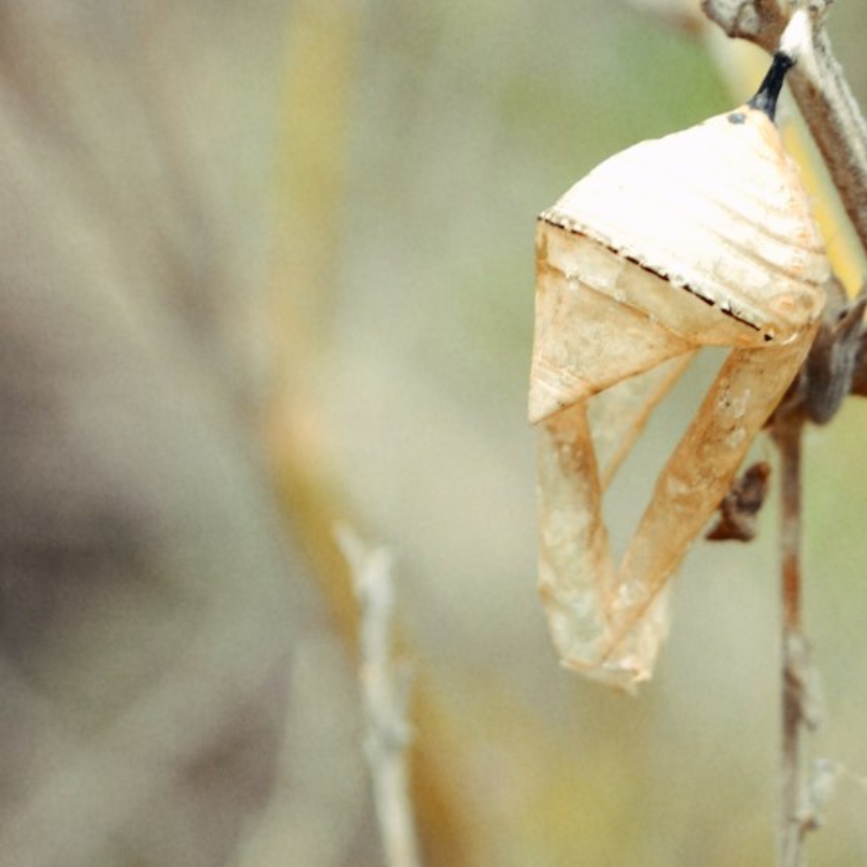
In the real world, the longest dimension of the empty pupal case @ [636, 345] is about 3 cm.
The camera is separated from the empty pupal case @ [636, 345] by 12 cm.
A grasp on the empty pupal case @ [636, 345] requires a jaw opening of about 1 cm.
